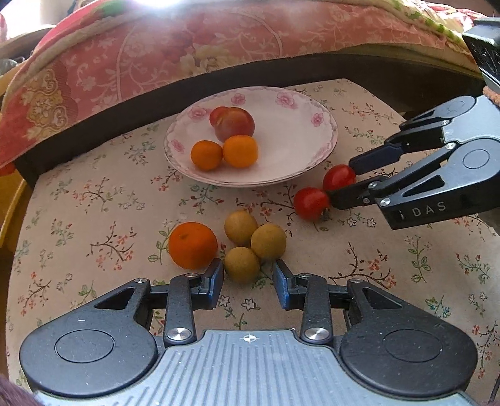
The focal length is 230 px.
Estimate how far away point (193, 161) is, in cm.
21.5
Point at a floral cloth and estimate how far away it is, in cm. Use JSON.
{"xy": [103, 215], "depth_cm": 21.5}
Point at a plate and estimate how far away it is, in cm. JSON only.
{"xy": [296, 136], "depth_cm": 25.2}
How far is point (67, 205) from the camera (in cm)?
22.9
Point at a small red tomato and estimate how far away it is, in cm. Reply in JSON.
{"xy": [311, 202], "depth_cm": 18.1}
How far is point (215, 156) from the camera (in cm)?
21.5
